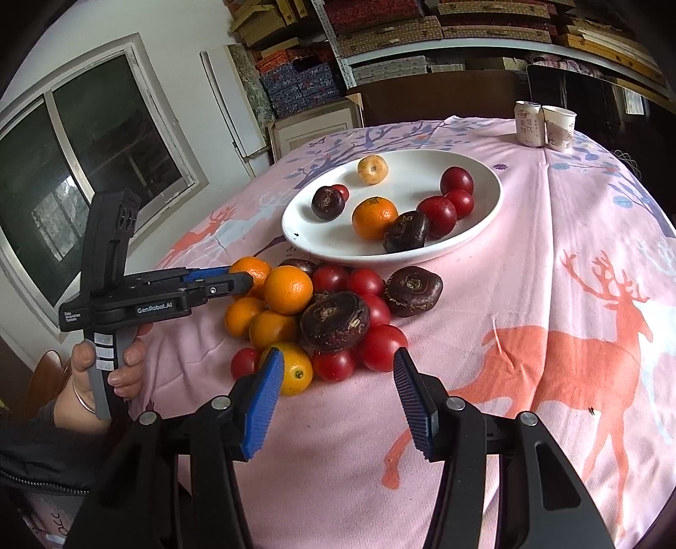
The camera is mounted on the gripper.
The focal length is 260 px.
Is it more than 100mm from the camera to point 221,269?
Yes
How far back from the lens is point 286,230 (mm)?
272mm
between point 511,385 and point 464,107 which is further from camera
Point 464,107
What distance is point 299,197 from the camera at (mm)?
337mm
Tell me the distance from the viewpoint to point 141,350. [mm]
175mm
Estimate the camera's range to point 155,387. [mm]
197mm
